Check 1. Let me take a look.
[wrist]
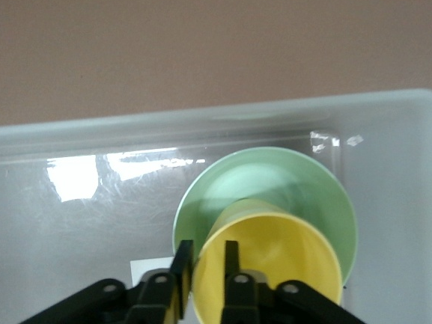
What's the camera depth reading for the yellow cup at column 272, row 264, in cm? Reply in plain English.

The distance from the camera to the yellow cup at column 272, row 264 is 20.0 centimetres.

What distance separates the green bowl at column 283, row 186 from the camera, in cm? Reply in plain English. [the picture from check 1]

The distance from the camera to the green bowl at column 283, row 186 comes out to 22.0 centimetres.

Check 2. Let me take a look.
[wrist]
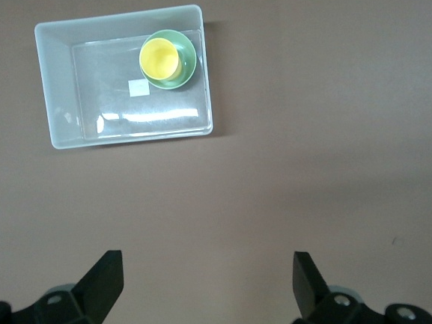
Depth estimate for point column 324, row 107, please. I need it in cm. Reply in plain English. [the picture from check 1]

Seen from the camera, point column 324, row 107 lies at a depth of 13.6 centimetres.

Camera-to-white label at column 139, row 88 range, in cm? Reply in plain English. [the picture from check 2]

The distance from the camera to the white label at column 139, row 88 comes out to 64.7 centimetres.

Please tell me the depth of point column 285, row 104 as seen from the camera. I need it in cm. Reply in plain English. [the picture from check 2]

The z-distance from the camera to point column 285, row 104 is 62.7 centimetres.

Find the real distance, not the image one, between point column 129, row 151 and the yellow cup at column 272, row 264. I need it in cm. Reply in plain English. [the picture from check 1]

As the crow flies, point column 129, row 151 to the yellow cup at column 272, row 264 is 13.4 centimetres.

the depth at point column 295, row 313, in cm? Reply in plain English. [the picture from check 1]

Looking through the camera, point column 295, row 313 is about 10.0 centimetres away.

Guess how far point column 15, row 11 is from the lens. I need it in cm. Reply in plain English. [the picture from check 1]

The depth of point column 15, row 11 is 22.1 centimetres.

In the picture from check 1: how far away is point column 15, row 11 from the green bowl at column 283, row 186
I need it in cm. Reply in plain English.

The direct distance between the green bowl at column 283, row 186 and point column 15, row 11 works out to 24.0 centimetres.

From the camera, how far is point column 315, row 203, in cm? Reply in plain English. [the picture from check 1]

Looking through the camera, point column 315, row 203 is about 20.9 centimetres away.

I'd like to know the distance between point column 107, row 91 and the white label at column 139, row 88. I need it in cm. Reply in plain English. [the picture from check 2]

The segment joining point column 107, row 91 and the white label at column 139, row 88 has a length of 7.2 centimetres.

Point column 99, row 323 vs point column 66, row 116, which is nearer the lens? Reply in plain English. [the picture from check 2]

Between point column 99, row 323 and point column 66, row 116, the one more in the foreground is point column 99, row 323.

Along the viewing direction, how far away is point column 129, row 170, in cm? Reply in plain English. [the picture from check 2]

The distance from the camera to point column 129, row 170 is 66.4 centimetres.

